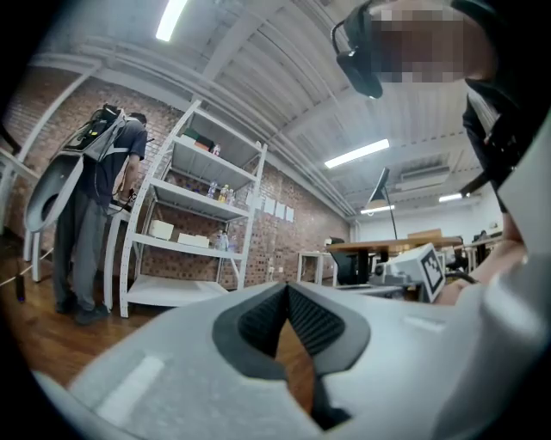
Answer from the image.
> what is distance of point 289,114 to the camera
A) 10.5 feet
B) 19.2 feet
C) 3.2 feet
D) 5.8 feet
D)
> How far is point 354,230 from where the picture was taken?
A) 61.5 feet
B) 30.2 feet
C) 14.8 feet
C)
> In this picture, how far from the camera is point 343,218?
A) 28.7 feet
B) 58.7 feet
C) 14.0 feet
C)
